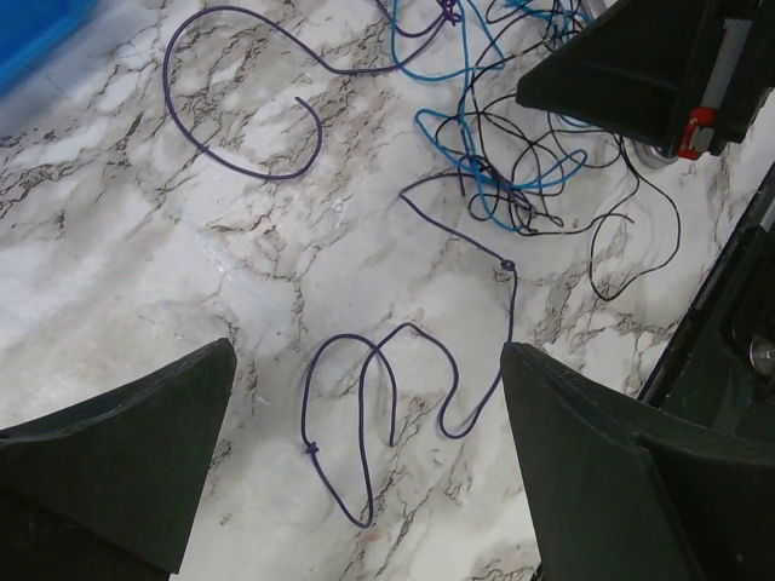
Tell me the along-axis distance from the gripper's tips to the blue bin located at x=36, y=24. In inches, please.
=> 4.0
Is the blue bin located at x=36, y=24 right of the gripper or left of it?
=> left
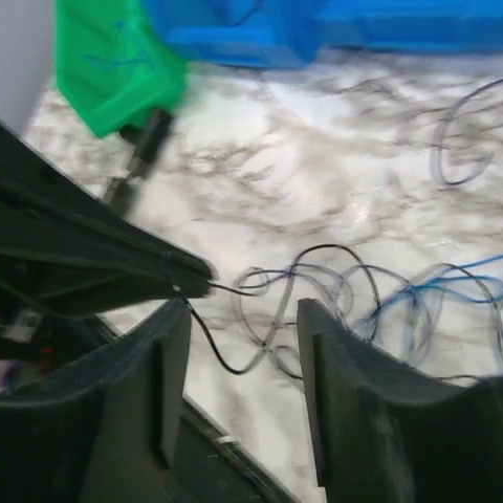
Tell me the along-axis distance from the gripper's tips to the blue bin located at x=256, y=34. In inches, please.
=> 10.2
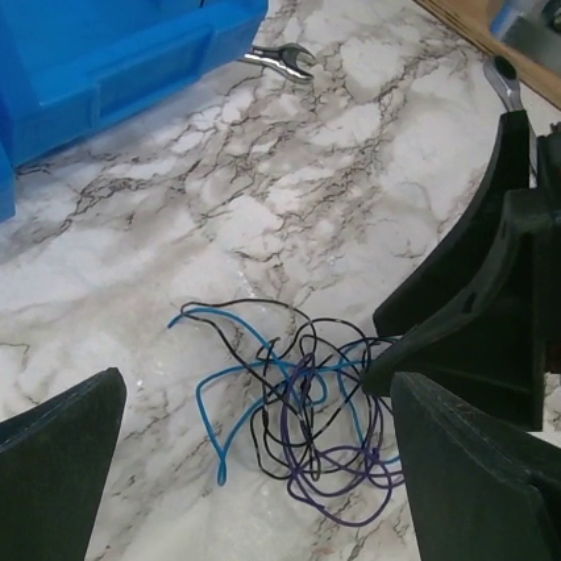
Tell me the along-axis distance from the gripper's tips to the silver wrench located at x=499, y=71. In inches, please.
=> 14.8
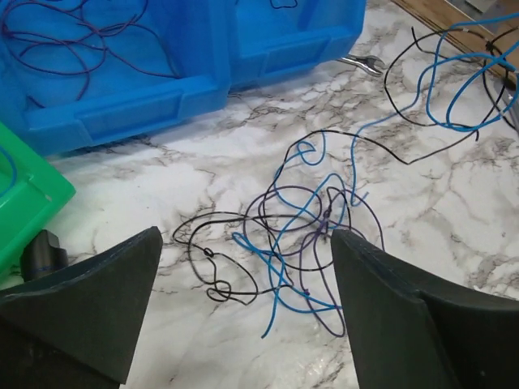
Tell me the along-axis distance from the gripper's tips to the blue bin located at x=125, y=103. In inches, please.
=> 4.2
